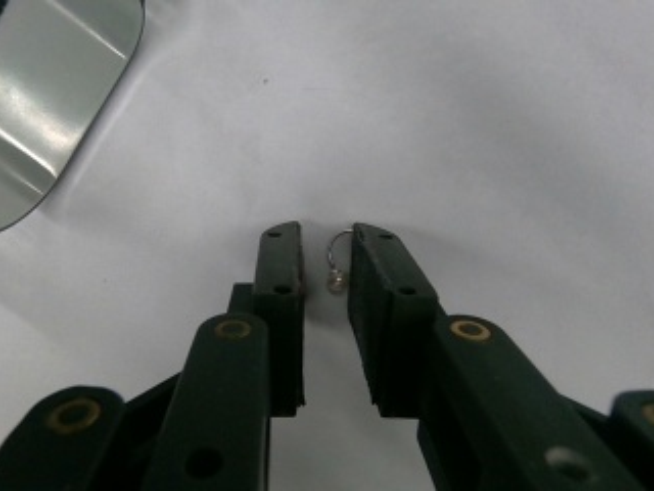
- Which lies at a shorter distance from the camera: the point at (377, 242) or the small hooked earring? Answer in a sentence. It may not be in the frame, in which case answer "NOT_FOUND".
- The closer one is the point at (377, 242).
